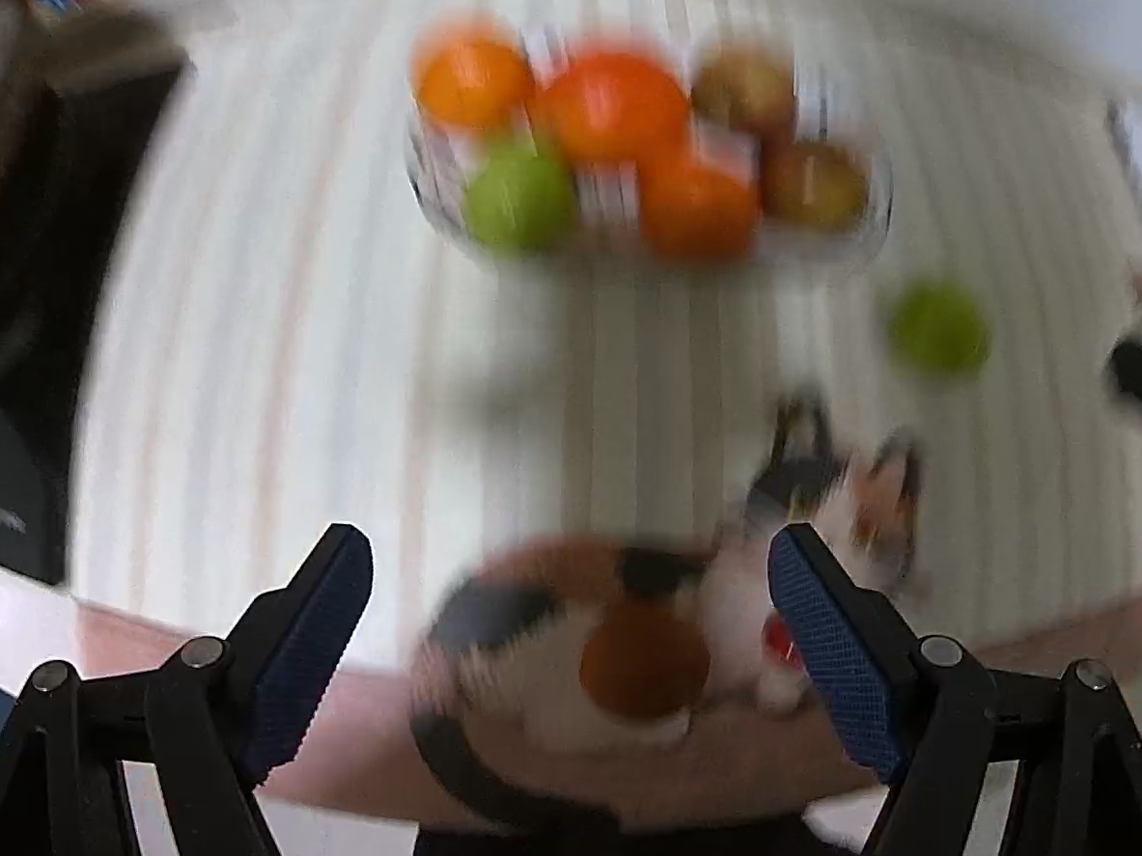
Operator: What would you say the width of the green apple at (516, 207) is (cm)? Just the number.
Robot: 5.2
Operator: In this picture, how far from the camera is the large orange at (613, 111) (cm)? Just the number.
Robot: 26.4
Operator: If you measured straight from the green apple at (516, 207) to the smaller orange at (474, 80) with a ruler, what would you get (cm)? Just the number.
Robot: 7.8
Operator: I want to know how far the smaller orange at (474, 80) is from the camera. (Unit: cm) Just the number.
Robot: 27.1
